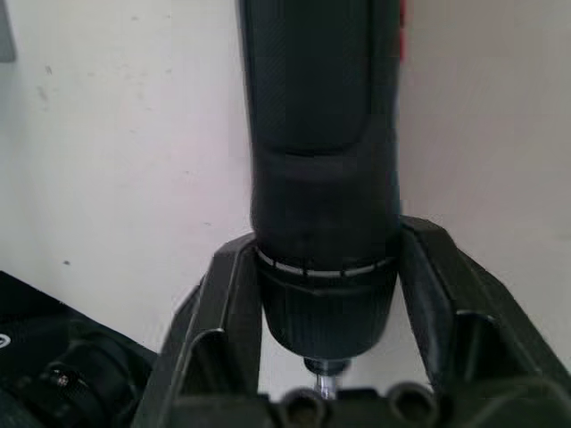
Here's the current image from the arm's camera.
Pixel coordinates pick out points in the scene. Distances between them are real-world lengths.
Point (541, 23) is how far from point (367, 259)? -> 63 mm
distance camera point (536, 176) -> 84 mm
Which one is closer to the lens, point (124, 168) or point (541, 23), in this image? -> point (541, 23)
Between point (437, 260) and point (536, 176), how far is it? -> 39 mm
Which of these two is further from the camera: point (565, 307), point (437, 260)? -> point (565, 307)
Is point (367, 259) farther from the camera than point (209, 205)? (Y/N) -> N
